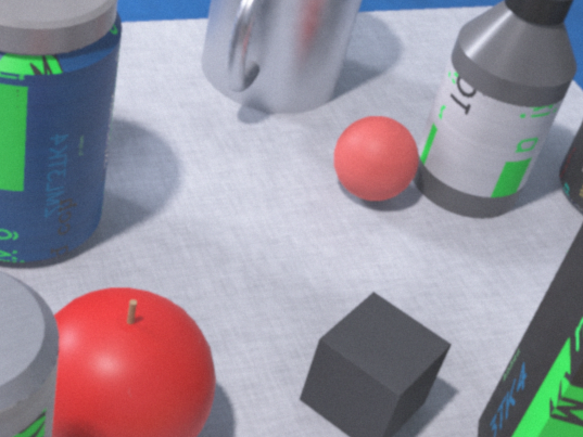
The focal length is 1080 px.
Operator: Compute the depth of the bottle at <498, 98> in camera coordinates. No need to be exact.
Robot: 52 centimetres
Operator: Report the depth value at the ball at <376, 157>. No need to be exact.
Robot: 53 centimetres
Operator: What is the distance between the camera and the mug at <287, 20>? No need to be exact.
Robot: 56 centimetres
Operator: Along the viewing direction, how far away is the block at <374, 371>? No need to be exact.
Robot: 42 centimetres
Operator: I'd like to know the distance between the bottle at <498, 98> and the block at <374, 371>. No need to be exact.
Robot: 17 centimetres
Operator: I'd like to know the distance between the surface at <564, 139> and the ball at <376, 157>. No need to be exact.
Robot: 16 centimetres
